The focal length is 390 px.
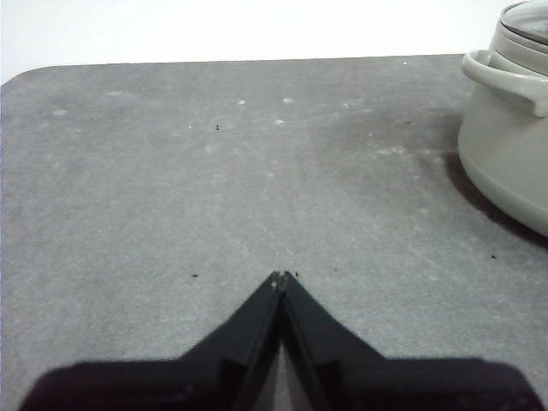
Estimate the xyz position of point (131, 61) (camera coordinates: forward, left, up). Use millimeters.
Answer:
(684, 261, 254)

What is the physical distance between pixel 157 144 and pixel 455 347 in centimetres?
35.0

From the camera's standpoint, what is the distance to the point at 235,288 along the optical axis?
0.27m

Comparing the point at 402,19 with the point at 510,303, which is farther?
the point at 402,19

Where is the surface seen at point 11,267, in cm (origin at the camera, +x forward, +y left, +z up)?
(28.4, 19.6, -4.5)

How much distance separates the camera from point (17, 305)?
0.841ft

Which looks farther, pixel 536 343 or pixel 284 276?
pixel 536 343

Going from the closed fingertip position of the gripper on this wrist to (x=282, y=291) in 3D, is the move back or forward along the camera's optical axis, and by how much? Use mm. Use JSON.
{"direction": "back", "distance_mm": 20}

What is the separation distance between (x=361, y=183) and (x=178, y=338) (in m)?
0.22

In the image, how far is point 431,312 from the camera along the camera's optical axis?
251 millimetres

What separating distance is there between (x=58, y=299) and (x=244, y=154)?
22.4cm

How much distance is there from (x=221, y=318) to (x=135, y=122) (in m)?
0.33

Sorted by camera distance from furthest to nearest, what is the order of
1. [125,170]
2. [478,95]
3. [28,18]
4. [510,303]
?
1. [28,18]
2. [125,170]
3. [478,95]
4. [510,303]

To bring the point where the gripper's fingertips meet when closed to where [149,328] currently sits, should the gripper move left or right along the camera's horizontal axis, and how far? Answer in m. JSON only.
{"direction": "left", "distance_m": 0.081}

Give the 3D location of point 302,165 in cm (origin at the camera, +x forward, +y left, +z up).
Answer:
(39.9, -2.3, 4.2)

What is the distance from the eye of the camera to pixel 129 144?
0.44 metres

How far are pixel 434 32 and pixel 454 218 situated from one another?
50.2 centimetres

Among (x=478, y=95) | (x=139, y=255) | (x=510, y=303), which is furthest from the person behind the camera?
(x=478, y=95)

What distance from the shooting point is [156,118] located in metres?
0.49

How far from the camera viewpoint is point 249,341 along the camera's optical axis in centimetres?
8.5

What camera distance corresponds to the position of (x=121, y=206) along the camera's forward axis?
0.34 meters

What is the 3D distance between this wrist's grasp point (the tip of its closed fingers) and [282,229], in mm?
185

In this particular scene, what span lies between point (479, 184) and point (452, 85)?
12.38 inches

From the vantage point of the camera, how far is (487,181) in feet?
1.02

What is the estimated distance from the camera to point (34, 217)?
0.33 metres

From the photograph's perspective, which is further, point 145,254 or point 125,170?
point 125,170

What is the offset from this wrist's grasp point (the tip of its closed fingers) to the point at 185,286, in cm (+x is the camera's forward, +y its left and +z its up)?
(13.6, 6.6, -2.9)
